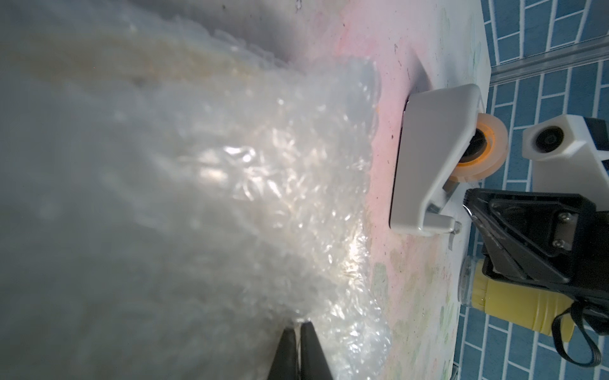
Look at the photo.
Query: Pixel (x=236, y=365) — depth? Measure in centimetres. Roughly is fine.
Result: Pixel (x=236, y=365) sits about 9 cm away.
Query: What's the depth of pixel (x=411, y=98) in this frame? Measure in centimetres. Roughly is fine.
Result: 18 cm.
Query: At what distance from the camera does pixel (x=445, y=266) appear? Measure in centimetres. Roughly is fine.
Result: Roughly 34 cm.
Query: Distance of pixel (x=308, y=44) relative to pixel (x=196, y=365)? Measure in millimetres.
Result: Around 131 mm, point to point.
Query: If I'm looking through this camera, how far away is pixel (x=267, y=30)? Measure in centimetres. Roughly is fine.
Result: Roughly 8 cm from the viewpoint.
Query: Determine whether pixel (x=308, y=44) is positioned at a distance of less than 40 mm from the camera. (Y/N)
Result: N
